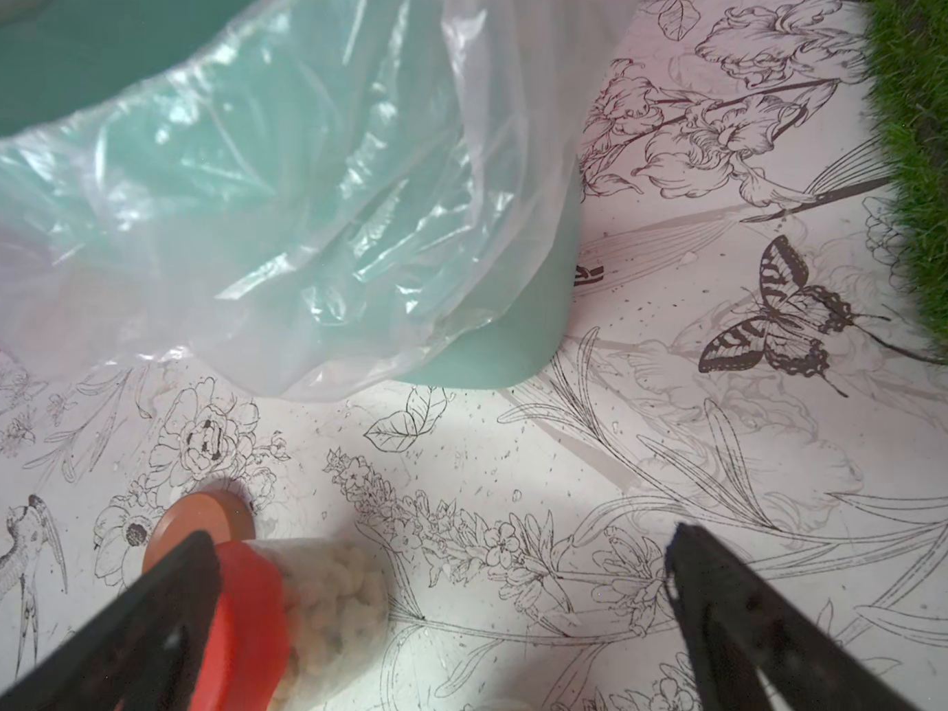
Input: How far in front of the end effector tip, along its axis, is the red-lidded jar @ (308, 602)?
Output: 6.9 cm
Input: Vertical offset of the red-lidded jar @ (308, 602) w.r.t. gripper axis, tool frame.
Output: 12.7 cm down
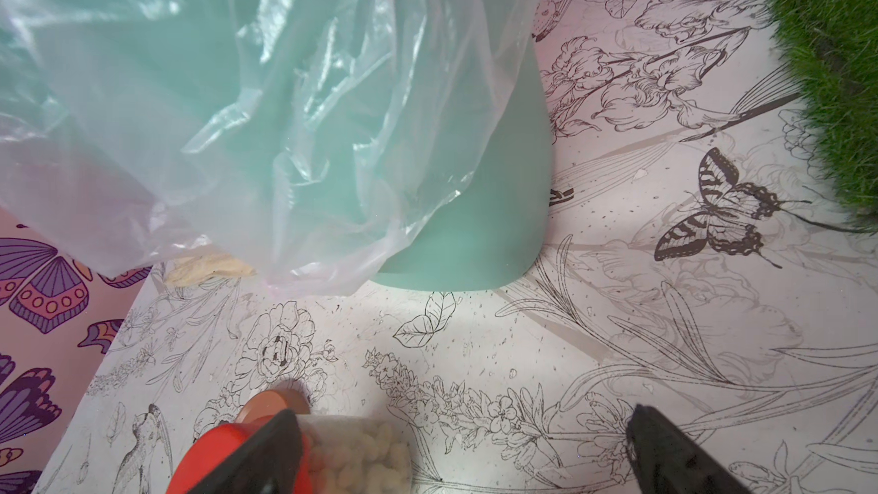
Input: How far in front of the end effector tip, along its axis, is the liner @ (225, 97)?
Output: 2.6 cm
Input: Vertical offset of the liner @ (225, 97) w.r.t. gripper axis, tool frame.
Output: 7.9 cm up
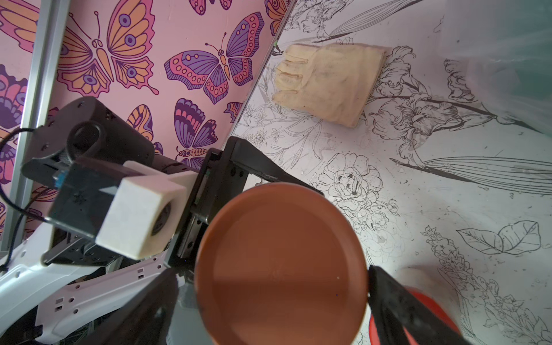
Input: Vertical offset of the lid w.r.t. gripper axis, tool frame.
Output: 1.1 cm up
